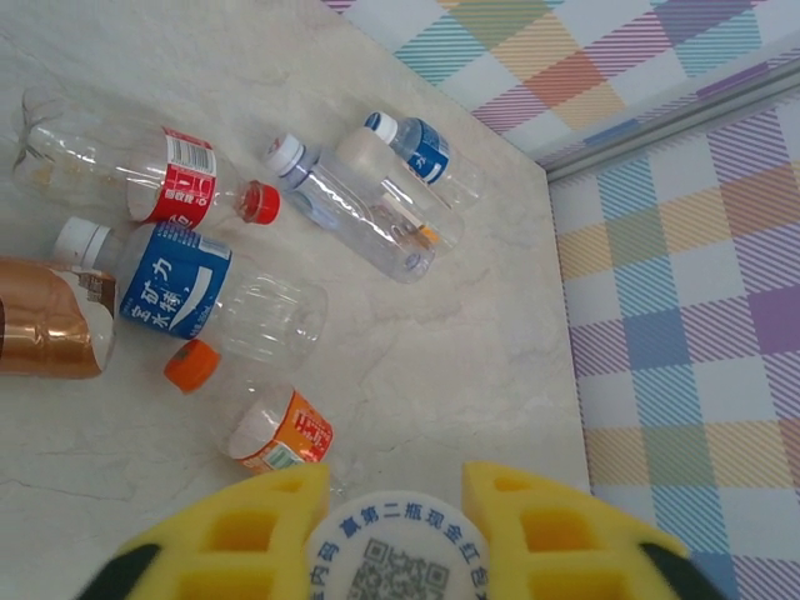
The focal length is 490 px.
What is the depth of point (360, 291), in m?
0.472
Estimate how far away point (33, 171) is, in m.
0.256
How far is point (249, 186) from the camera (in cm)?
35.5
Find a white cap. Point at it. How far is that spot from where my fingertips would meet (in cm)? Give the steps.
Where the fingertips would meet: at (397, 487), depth ≈ 9.3 cm
White cap: at (398, 550), depth ≈ 6.5 cm
Forward = object depth - fingertip depth = 6.5 - 9.3 = -2.8 cm
Right of the fingertips ≈ 0.0 cm
Down from the fingertips ≈ -0.2 cm
Total distance = sqrt(forward^2 + right^2 + down^2) = sqrt((-2.8)^2 + 0.0^2 + (-0.2)^2) = 2.8 cm
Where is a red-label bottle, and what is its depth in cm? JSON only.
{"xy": [185, 175], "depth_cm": 29.4}
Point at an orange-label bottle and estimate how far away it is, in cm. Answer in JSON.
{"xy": [283, 431], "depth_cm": 31.3}
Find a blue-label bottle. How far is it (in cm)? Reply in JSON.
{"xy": [188, 281], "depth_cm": 28.3}
